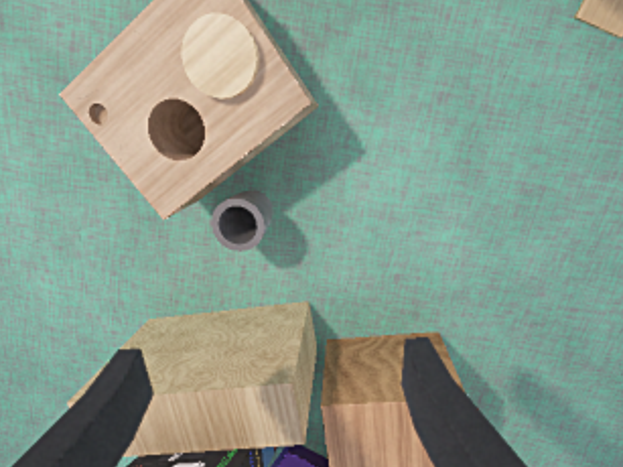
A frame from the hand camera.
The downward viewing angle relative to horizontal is 75 degrees.
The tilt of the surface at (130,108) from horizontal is 0 degrees.
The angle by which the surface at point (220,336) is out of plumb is 0 degrees.
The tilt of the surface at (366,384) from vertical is 0 degrees.
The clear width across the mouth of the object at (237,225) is 1in.
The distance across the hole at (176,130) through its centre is 1in.
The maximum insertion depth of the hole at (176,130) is 2in.
